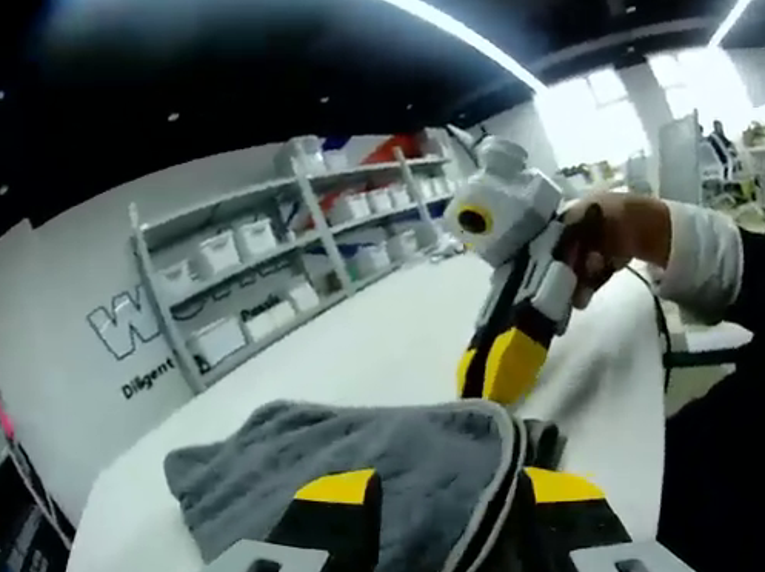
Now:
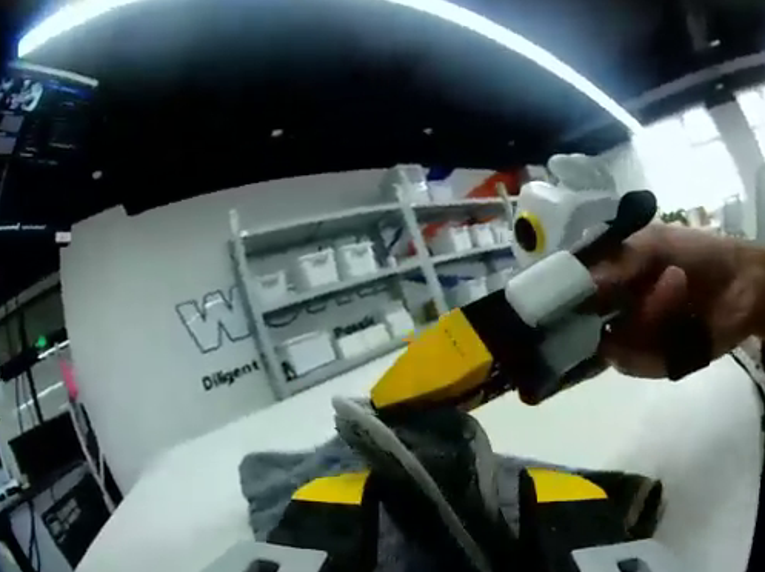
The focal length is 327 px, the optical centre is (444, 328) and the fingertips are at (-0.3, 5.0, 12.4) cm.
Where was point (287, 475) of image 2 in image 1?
[207, 467]
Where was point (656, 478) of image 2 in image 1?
[549, 419]
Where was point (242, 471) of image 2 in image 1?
[166, 469]
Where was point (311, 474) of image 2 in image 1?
[233, 464]
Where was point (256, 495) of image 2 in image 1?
[184, 491]
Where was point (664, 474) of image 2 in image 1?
[557, 413]
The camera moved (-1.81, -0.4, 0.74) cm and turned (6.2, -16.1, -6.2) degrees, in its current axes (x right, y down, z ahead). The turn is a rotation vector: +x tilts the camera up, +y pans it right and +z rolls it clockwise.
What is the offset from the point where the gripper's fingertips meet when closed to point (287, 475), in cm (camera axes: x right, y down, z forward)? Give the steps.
Same point in image 1: (207, 467)
Lens distortion: too large to triangulate
Estimated depth ≈ 26.1 cm
Right of the camera ≈ -14.9 cm
Down from the camera ≈ 14.0 cm
Offset = (right, down, depth) - fingertips = (-14.9, 14.0, 26.1) - (-0.3, 5.0, 12.4) = (-14.6, 9.0, 13.7) cm
Would closing now pinch that exact spot? no
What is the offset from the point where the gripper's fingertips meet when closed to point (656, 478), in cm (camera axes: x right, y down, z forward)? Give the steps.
Same point in image 1: (549, 419)
Lens distortion: too large to triangulate
Estimated depth ≈ 13.6 cm
Right of the camera ≈ 11.5 cm
Down from the camera ≈ 8.2 cm
Offset = (right, down, depth) - fingertips = (11.5, 8.2, 13.6) - (-0.3, 5.0, 12.4) = (11.8, 3.2, 1.2) cm
Would closing now pinch that exact spot? no
